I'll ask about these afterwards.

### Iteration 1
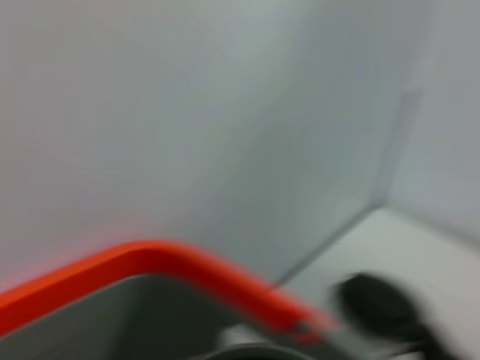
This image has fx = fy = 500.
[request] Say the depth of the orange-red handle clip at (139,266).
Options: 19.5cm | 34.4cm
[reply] 34.4cm
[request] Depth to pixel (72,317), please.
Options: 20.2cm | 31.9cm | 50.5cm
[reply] 31.9cm
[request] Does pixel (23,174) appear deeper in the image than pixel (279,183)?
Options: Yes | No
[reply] No

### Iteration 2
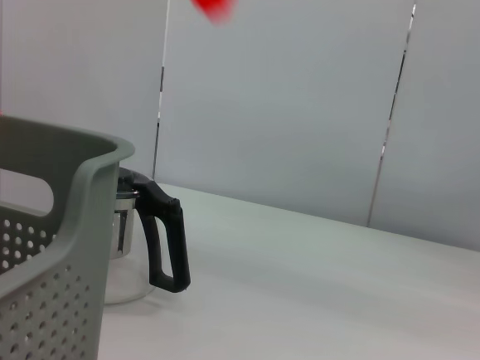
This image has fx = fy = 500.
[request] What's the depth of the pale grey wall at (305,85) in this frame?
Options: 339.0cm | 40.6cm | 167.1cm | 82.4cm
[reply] 82.4cm
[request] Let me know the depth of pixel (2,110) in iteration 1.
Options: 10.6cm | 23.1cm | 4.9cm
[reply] 23.1cm

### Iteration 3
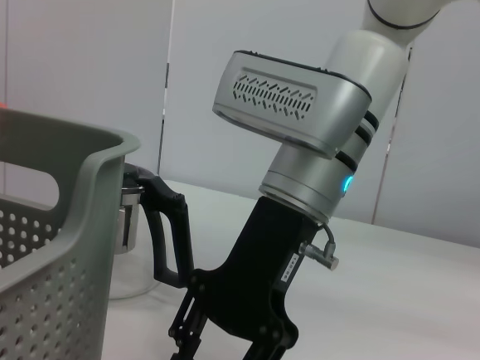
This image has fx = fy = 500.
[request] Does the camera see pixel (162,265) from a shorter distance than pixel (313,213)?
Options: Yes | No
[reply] No
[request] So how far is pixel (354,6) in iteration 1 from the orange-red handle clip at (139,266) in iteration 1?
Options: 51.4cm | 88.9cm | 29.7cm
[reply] 29.7cm
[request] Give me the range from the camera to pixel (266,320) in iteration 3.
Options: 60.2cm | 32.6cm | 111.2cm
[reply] 32.6cm

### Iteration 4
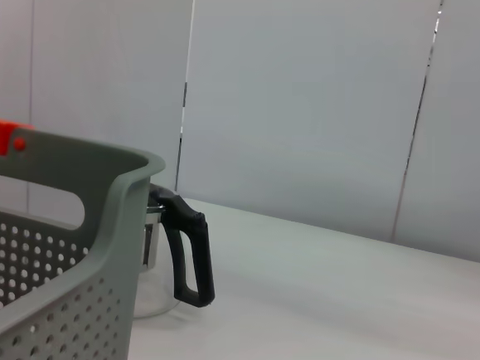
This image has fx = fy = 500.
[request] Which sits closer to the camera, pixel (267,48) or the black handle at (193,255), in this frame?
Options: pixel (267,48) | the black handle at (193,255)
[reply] the black handle at (193,255)
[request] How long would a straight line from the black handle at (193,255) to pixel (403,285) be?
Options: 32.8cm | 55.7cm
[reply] 32.8cm

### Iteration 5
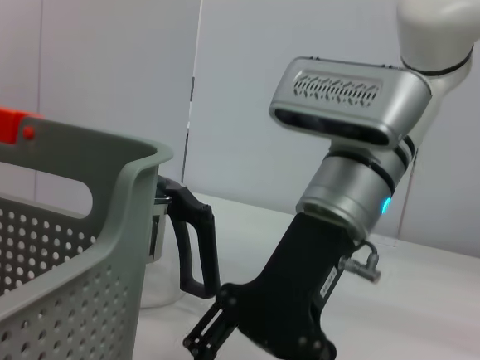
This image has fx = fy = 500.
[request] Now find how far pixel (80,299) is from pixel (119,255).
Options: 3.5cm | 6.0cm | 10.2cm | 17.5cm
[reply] 3.5cm
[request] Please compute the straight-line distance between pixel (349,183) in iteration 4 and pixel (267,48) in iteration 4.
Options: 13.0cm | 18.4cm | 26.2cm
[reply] 26.2cm
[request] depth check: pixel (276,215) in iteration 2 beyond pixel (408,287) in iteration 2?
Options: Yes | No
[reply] Yes

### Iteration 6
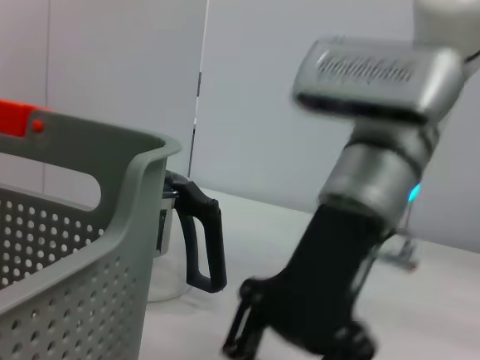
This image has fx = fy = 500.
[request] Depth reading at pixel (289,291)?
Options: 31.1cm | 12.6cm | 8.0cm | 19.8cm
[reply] 31.1cm
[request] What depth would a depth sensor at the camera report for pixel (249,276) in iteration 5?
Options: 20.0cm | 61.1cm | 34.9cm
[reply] 61.1cm
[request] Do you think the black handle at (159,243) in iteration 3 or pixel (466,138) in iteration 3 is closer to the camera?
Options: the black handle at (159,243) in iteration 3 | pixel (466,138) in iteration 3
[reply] the black handle at (159,243) in iteration 3
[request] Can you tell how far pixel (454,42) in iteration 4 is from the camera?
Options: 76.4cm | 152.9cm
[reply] 76.4cm
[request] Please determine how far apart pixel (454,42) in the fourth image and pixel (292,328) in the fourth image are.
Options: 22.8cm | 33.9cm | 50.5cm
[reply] 50.5cm
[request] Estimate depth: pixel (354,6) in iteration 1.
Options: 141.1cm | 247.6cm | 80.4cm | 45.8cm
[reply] 45.8cm
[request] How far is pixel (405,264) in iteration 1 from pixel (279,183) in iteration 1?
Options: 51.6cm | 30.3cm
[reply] 30.3cm
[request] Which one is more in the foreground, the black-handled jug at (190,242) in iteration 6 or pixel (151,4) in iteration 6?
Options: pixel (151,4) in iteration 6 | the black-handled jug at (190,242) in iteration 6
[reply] the black-handled jug at (190,242) in iteration 6
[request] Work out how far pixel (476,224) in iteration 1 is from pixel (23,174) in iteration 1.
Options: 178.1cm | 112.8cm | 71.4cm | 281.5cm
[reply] 71.4cm
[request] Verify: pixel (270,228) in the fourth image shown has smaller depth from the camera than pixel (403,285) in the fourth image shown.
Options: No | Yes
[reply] No
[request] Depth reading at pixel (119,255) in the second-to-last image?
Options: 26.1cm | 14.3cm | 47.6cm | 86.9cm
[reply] 26.1cm
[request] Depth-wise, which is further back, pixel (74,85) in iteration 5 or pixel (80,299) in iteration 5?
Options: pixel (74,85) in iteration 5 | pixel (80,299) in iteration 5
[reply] pixel (74,85) in iteration 5
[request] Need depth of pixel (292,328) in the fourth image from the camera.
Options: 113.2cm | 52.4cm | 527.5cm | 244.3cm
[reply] 52.4cm
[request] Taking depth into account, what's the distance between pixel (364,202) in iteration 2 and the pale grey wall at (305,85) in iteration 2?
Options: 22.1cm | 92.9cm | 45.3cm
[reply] 22.1cm
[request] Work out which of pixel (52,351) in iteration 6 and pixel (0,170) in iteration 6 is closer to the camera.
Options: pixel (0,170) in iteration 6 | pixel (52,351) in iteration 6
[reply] pixel (52,351) in iteration 6
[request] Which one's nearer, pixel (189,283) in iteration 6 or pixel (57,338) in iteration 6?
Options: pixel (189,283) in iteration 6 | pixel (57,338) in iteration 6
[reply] pixel (57,338) in iteration 6
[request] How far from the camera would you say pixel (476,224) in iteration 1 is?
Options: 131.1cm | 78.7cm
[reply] 78.7cm
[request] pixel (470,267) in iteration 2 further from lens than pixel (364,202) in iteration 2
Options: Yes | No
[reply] No
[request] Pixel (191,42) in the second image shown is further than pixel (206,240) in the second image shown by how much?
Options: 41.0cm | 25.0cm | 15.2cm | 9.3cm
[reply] 15.2cm
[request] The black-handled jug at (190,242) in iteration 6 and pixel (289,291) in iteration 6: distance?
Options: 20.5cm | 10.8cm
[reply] 20.5cm
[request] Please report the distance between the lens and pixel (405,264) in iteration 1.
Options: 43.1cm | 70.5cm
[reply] 70.5cm
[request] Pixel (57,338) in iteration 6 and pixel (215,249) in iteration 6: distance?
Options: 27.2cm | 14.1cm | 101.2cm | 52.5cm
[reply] 27.2cm
